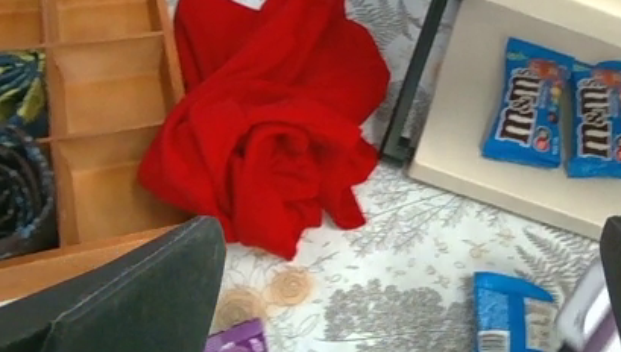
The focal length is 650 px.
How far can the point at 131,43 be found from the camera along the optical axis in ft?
1.76

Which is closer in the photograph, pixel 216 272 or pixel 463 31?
pixel 216 272

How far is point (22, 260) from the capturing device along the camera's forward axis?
434mm

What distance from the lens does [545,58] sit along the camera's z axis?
566mm

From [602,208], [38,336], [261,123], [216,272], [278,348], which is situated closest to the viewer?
[38,336]

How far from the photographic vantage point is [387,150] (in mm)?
527

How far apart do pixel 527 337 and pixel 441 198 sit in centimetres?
13.4

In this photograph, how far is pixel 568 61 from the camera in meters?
0.56

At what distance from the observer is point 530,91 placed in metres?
0.53

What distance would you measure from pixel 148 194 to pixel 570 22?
32.5 cm

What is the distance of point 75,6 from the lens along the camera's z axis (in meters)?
0.59

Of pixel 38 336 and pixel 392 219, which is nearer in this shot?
pixel 38 336

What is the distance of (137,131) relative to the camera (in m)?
0.49

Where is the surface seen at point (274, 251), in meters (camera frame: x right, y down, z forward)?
(-0.023, 0.052, 0.470)

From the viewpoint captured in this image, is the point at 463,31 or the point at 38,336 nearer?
the point at 38,336

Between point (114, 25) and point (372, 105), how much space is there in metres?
0.23

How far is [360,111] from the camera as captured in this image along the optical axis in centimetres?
54.0

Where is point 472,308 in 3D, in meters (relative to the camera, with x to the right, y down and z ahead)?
(0.124, 0.100, 0.486)

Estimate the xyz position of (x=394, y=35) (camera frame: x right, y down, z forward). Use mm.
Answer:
(81, -135, 617)

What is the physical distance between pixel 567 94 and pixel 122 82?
37.7 centimetres

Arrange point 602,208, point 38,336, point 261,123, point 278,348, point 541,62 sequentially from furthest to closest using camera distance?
point 541,62 → point 602,208 → point 278,348 → point 261,123 → point 38,336

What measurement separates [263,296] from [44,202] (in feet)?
0.51

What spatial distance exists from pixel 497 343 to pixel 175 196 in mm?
240
